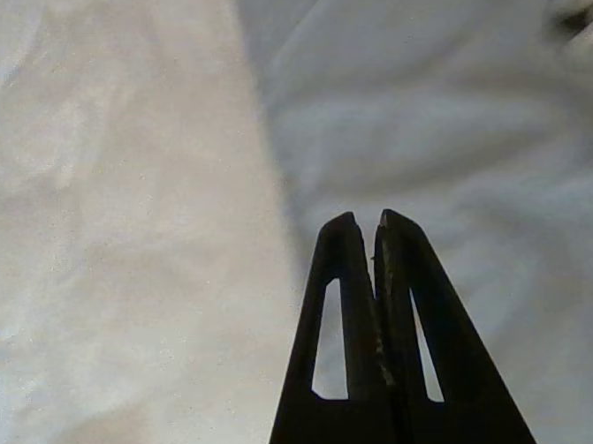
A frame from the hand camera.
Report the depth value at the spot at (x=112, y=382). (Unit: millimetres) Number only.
575

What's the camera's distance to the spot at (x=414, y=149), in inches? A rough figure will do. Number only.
10

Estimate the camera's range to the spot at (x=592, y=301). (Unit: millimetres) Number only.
228

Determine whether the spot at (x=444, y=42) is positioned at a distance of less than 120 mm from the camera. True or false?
False

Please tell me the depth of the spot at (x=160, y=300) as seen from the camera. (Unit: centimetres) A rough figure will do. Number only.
55

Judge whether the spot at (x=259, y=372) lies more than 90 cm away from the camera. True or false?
False

